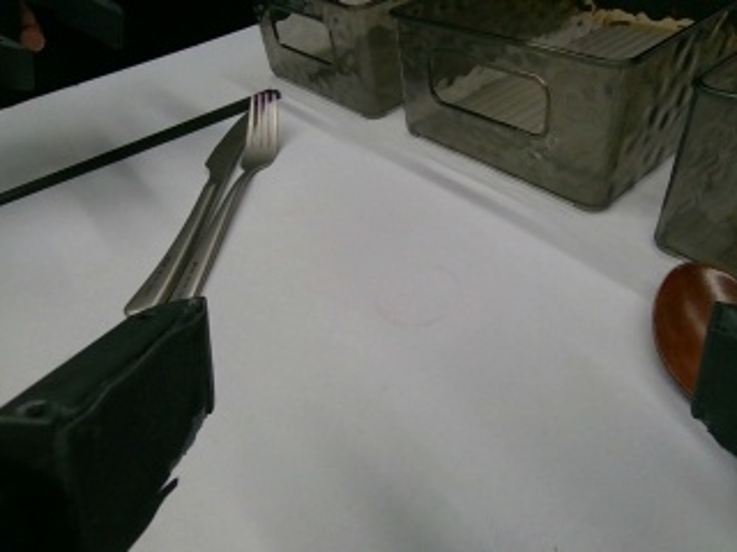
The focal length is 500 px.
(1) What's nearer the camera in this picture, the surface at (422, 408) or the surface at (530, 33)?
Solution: the surface at (422, 408)
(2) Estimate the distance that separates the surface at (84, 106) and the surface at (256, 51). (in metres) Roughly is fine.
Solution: 0.17 meters
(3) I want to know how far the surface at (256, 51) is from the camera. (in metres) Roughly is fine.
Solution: 0.51 meters
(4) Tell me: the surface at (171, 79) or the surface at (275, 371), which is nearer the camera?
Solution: the surface at (275, 371)
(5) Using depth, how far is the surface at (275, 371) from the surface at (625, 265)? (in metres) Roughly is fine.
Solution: 0.16 meters
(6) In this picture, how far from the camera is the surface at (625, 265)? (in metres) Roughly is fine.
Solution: 0.22 meters
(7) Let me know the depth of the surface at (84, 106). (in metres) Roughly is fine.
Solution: 0.47 meters
